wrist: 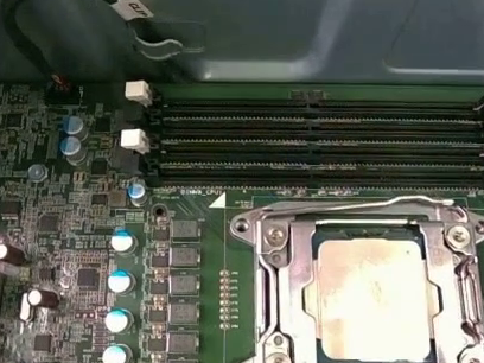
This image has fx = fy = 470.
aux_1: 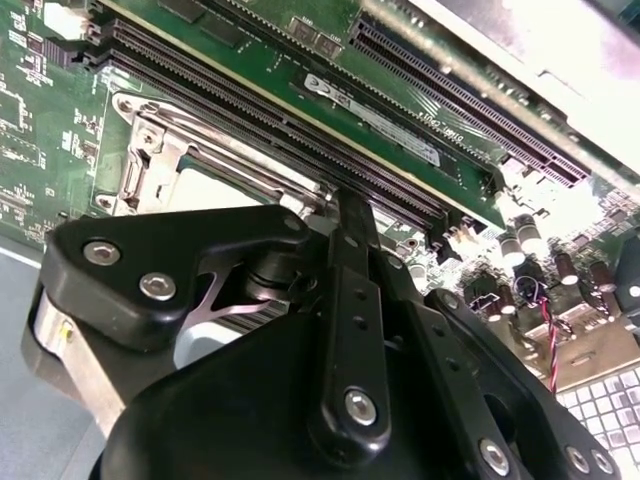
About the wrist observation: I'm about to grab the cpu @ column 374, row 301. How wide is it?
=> 0.044 m.
